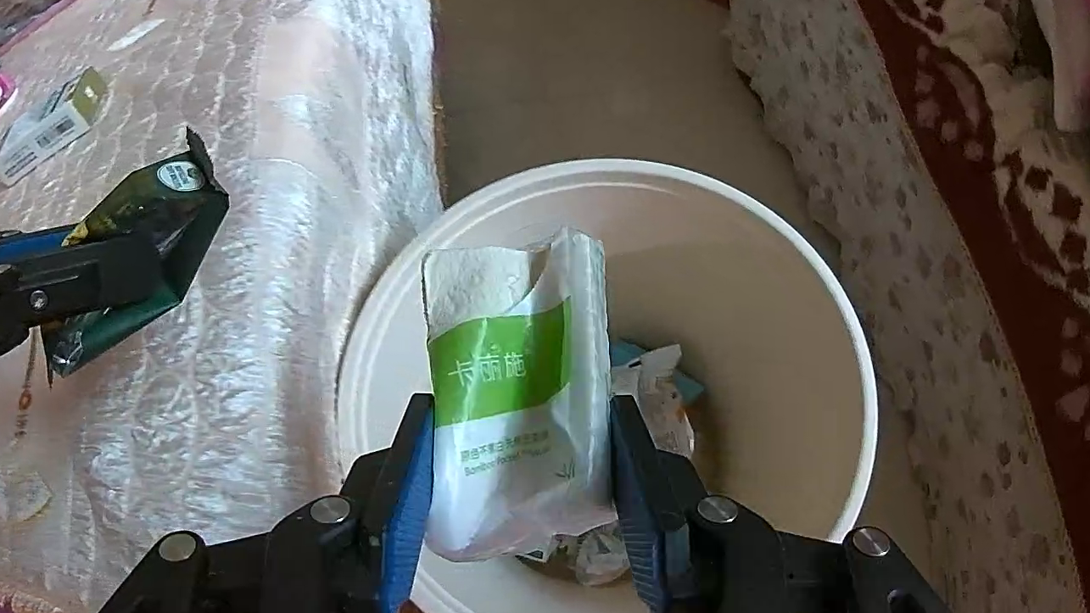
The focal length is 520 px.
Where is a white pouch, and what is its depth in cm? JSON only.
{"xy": [517, 321], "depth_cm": 12.3}
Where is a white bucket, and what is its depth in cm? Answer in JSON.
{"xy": [705, 271], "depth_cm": 31.8}
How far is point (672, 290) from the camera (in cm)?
35.2
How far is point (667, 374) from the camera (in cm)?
38.2
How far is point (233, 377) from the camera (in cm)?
15.8
